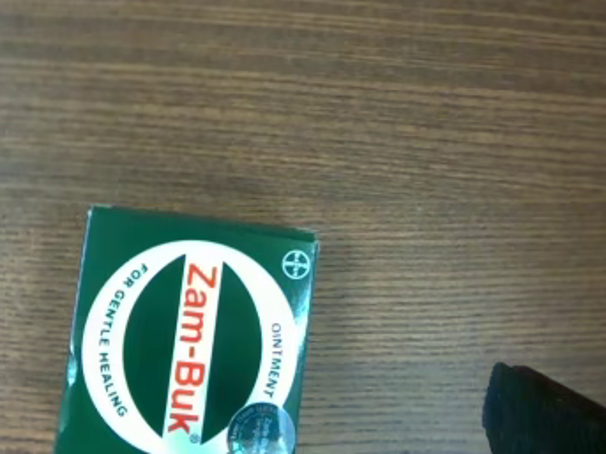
Question: Horizontal alignment with the green box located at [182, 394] requires moving which way, left or right?
Answer: left

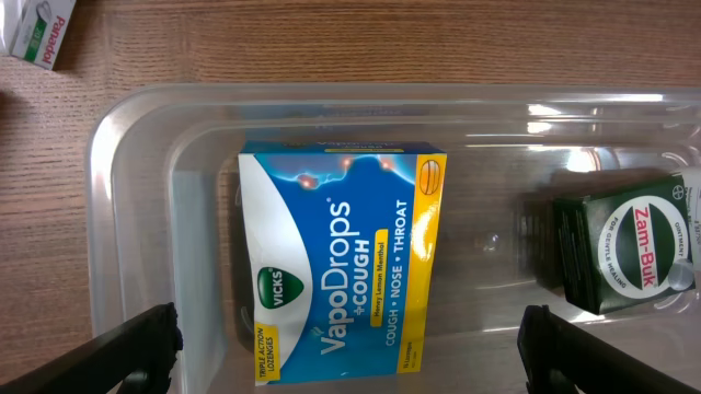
Question: Horizontal alignment with the green box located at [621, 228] requires moving which way, left or right?
Answer: right

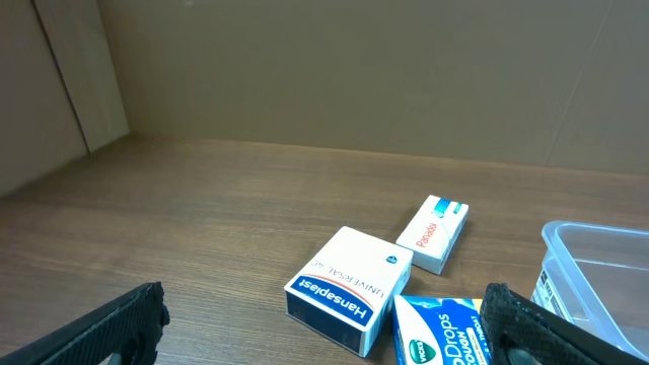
Question: Horizontal alignment with the container located at [591, 289] requires moving which way, left or right?
Answer: right

